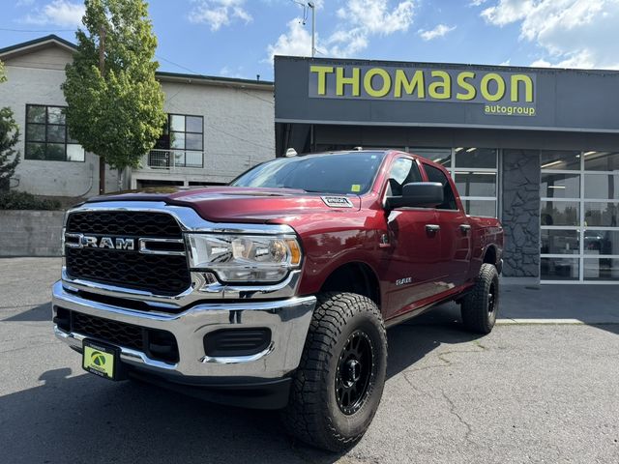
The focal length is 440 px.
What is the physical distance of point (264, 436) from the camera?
9.36ft

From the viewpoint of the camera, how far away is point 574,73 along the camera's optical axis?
30.7 ft

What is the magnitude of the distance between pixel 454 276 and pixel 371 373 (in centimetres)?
202

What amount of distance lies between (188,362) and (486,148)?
32.0ft

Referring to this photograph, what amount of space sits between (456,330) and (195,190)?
173 inches

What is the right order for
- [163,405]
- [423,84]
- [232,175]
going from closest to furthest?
[163,405] < [423,84] < [232,175]

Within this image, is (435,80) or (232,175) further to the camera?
(232,175)

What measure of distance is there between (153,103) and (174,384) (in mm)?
18656

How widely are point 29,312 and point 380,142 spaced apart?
7548 mm

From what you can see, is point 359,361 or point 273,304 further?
point 359,361

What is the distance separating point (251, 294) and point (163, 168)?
70.1 ft

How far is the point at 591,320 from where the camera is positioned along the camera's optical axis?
6586 mm

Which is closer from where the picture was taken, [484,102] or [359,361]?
[359,361]

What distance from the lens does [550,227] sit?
10.6m

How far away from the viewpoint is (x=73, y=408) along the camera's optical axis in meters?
3.26

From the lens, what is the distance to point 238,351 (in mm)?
2215

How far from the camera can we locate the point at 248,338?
2213 mm

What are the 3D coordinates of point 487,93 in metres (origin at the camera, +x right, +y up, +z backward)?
(3.75, 2.92, -9.20)

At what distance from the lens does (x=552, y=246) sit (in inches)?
420

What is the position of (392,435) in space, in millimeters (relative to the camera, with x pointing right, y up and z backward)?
(555, -1365, -2936)

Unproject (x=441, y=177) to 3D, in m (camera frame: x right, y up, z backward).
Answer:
(1.49, 0.62, -4.94)

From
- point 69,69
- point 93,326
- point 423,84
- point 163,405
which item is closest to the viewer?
point 93,326

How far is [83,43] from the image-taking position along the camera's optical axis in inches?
753
